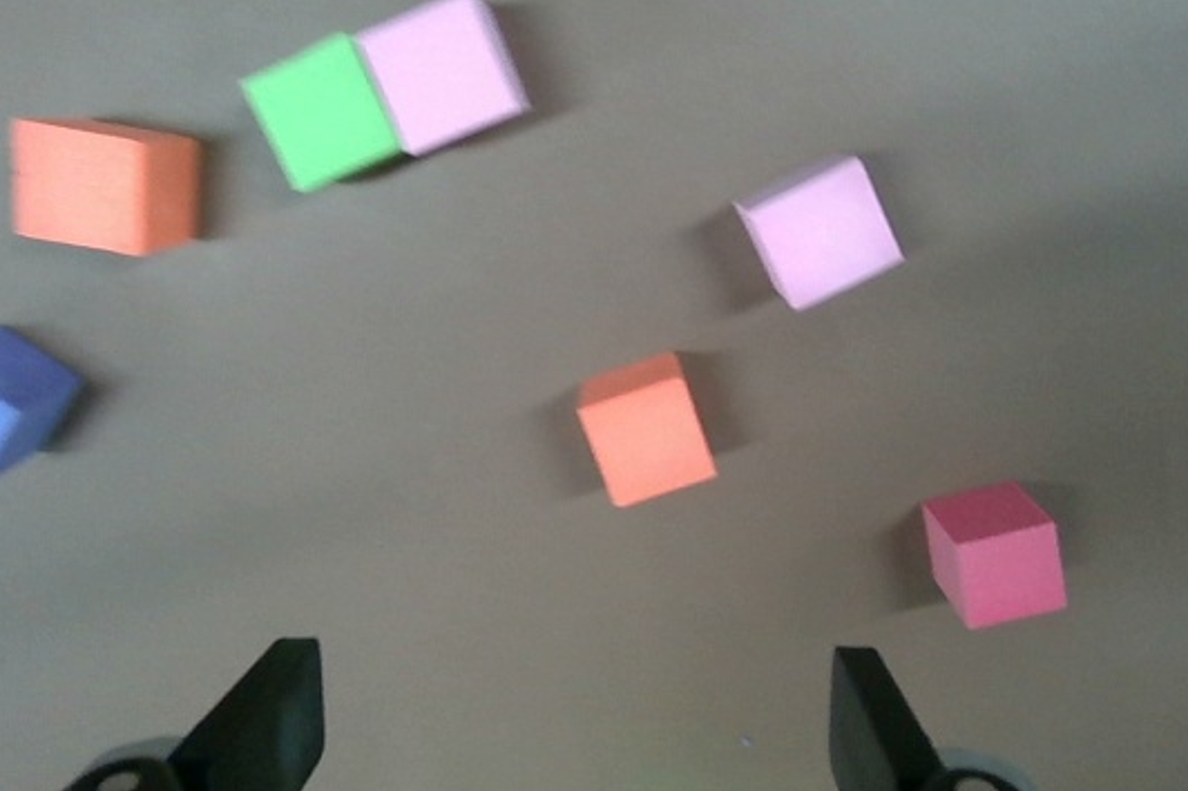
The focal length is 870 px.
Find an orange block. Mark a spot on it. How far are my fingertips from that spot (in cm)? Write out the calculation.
Where the fingertips would meet: at (578, 690), depth: about 16.4 cm
Orange block: at (648, 430), depth: about 48.3 cm
Ahead = object depth - fingertip depth = 48.3 - 16.4 = 31.9 cm
Right of the fingertips: about 1.9 cm
Down from the fingertips: about -2.5 cm
Straight-line distance = sqrt(ahead^2 + right^2 + down^2) = sqrt(31.9^2 + 1.9^2 + (-2.5)^2) = 32.1 cm
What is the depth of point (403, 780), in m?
0.610
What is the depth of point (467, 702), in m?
0.594
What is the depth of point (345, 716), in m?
0.595
